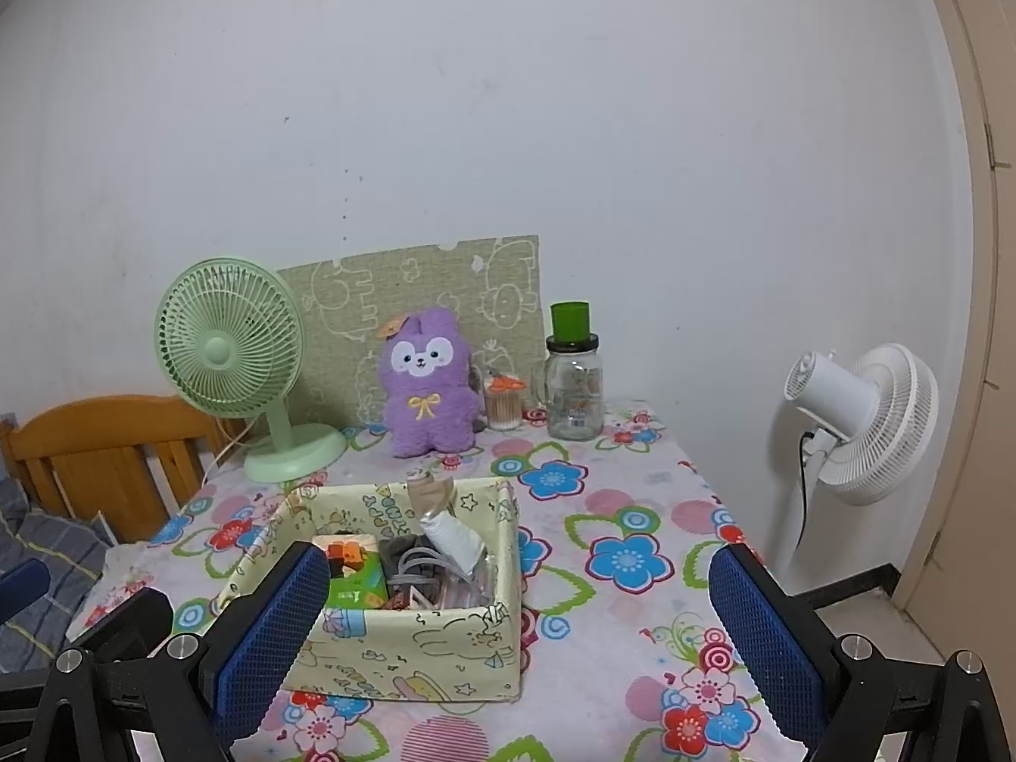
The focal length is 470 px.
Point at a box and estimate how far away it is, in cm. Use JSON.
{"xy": [427, 656], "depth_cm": 25.5}
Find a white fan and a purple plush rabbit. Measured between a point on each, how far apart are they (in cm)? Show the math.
White fan: at (877, 410), depth ≈ 59.6 cm
Purple plush rabbit: at (431, 410), depth ≈ 63.8 cm
Offset in the image plane ≈ 70.5 cm
Depth offset = 63.8 - 59.6 = 4.2 cm
Distance = √(offset in the image plane² + depth offset²) = √(70.5² + 4.2²) = 70.6 cm
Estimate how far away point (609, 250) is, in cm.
70.4
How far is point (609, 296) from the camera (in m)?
0.730
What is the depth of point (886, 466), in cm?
54.4
